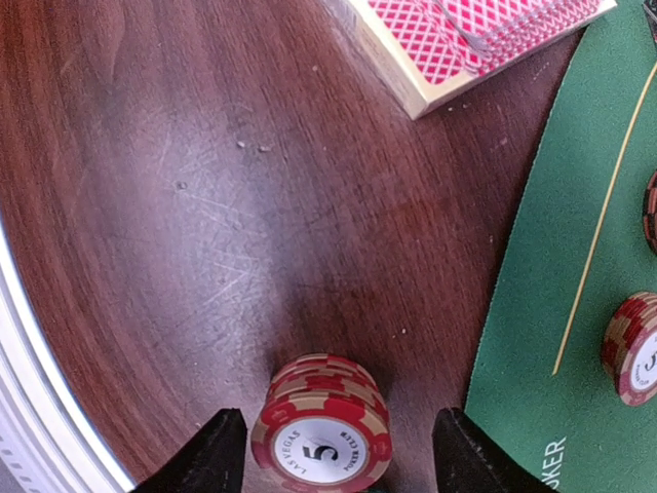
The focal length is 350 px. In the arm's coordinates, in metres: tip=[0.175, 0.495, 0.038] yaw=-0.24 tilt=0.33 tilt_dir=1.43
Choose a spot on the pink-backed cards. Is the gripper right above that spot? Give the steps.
Pink-backed cards: pixel (462, 31)
Going straight down, the gripper lands at: (339, 430)
Gap right in the image ~ 0.031 m
Gap up in the image ~ 0.105 m
Image right, in the arm's axes = (cos(yaw), sin(yaw)) = (cos(-0.24), sin(-0.24)) = (0.971, -0.238)
Image up, in the arm's axes = (-sin(yaw), cos(yaw)) = (0.238, 0.971)
Move = gap right * image right + gap up * image up = 0.031 * (0.971, -0.238) + 0.105 * (0.238, 0.971) = (0.055, 0.095) m
Goal = tip + move = (0.175, 0.495) + (0.055, 0.095) = (0.230, 0.590) m
Distance to move = sqrt(0.055**2 + 0.095**2) = 0.110 m
Lined up (within 0.02 m)? 0.110 >= 0.02, so no
